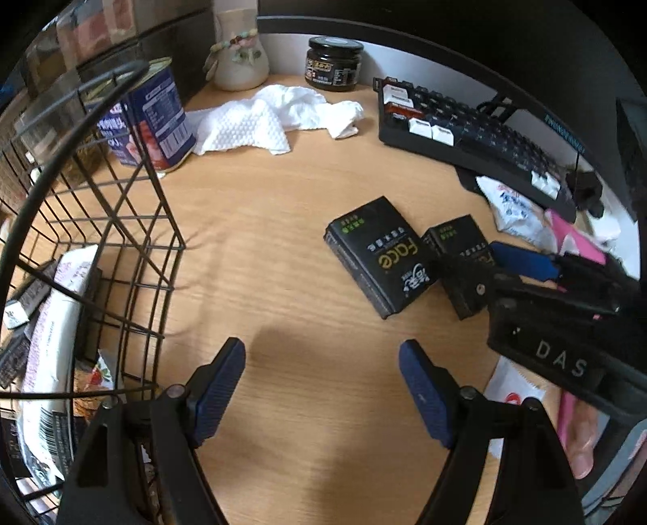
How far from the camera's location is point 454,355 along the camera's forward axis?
134mm

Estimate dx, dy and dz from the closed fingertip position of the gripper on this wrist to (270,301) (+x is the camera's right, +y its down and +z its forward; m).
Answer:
(-0.028, -0.020, 0.007)

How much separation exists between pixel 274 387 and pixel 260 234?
9.2cm

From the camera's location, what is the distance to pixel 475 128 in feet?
0.645

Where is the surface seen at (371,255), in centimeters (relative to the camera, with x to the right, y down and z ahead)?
(2.7, -1.1, 13.2)

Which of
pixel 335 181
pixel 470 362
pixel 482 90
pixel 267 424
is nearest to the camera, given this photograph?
pixel 267 424

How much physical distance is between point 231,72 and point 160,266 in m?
0.232

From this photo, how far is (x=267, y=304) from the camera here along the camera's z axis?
0.136m

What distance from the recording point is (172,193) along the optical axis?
16.0cm

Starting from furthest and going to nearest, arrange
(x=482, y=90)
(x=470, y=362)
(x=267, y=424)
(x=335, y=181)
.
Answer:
(x=482, y=90) → (x=335, y=181) → (x=470, y=362) → (x=267, y=424)

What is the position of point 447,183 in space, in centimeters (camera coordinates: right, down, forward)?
(11.3, -8.2, 19.0)

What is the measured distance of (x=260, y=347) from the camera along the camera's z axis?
5.01 inches

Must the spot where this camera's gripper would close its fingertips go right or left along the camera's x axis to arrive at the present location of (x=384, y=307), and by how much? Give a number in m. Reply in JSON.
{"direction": "right", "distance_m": 0.034}

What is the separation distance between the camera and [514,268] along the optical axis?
13.2 cm

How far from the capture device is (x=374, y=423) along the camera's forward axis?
0.382ft

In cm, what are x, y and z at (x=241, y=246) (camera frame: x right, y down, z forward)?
(-4.9, -1.7, 14.8)

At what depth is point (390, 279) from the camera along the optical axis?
0.128m

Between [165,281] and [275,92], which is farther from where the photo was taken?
[275,92]

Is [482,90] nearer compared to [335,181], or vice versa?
[335,181]

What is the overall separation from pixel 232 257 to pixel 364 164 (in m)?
0.126

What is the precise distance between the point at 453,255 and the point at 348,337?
0.075 meters

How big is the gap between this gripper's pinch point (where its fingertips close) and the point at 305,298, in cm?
2.5

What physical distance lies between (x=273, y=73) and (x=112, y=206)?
0.846 ft

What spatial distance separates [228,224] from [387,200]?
0.103 metres

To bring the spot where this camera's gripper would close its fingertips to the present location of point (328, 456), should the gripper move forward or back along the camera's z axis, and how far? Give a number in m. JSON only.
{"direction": "back", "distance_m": 0.023}

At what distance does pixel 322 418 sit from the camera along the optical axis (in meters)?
0.116

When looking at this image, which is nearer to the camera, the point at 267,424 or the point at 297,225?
the point at 267,424
